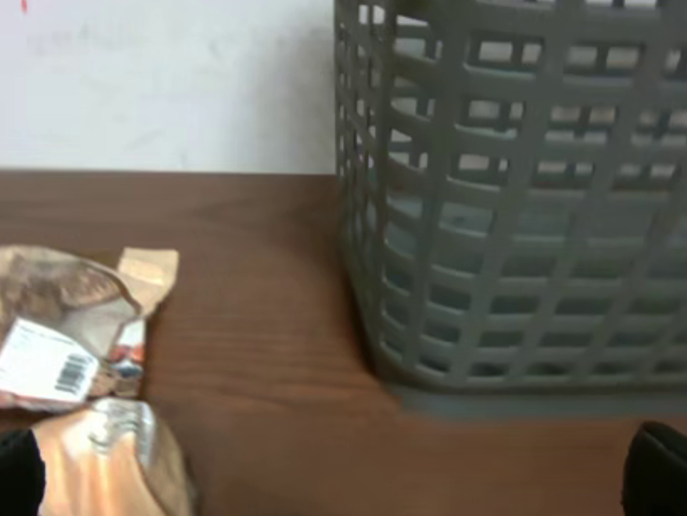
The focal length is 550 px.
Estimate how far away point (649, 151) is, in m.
0.207
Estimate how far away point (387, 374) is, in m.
0.330
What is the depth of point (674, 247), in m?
0.237
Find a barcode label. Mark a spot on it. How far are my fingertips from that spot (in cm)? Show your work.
Where the fingertips would meet: pixel (293, 462), depth ~ 9.5 cm
Barcode label: pixel (44, 369), depth ~ 29.0 cm
Forward = object depth - fingertip depth = 29.0 - 9.5 = 19.5 cm
Right of the fingertips ~ -13.5 cm
Down from the fingertips ~ 2.0 cm
Total distance = sqrt(forward**2 + right**2 + down**2) = sqrt(19.5**2 + (-13.5)**2 + 2.0**2) = 23.8 cm
